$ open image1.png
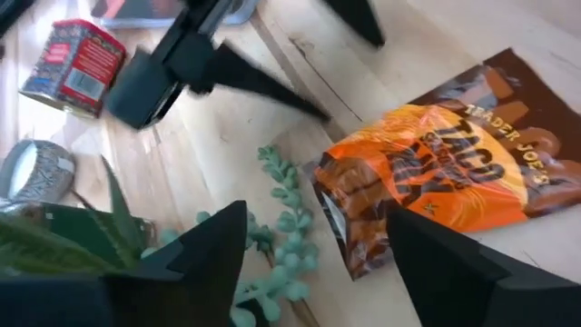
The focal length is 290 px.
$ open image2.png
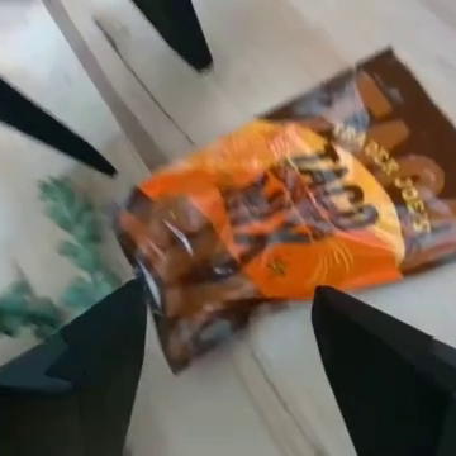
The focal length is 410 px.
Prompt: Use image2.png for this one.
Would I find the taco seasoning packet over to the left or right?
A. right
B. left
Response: A. right

